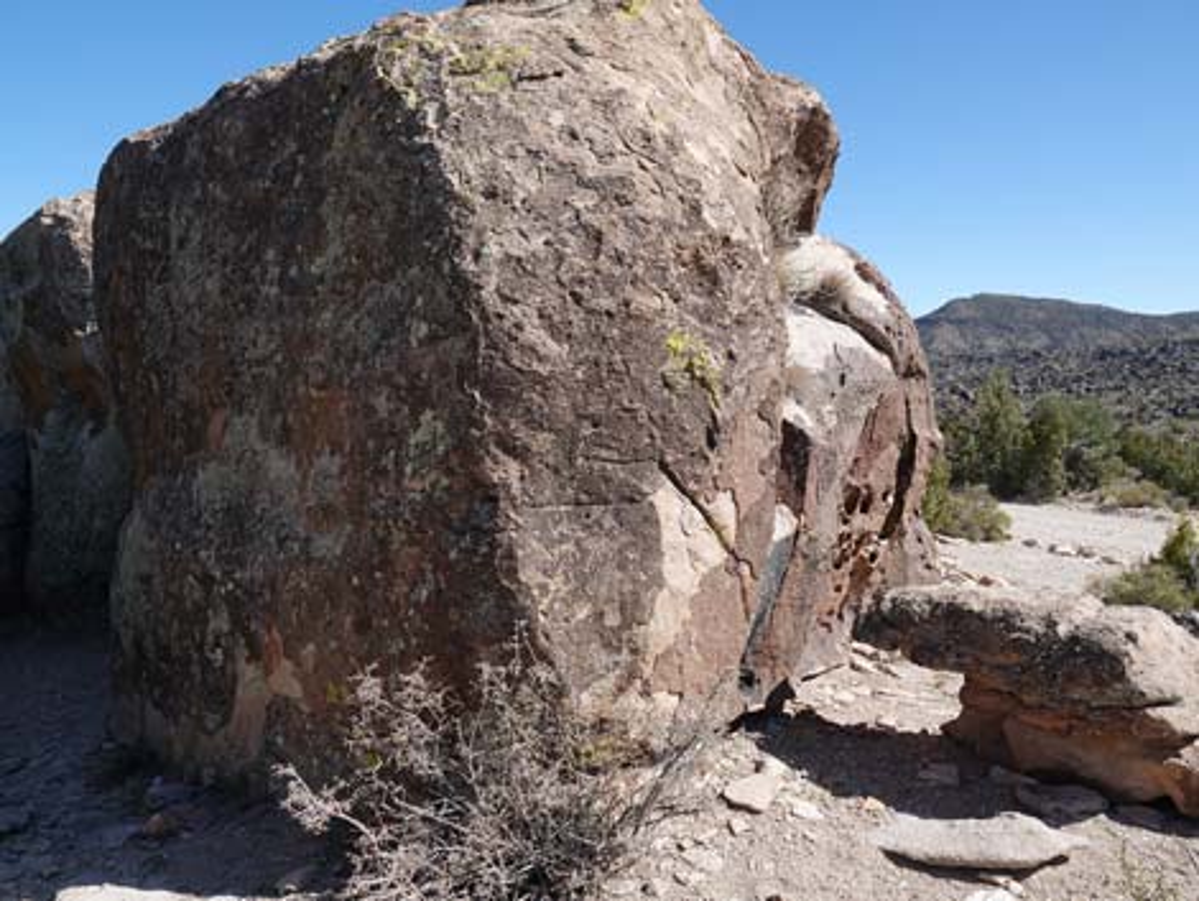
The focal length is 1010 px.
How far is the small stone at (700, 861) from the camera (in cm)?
342.3
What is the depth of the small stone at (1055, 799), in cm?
382.2
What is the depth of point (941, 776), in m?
4.07
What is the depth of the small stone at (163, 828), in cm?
372.8
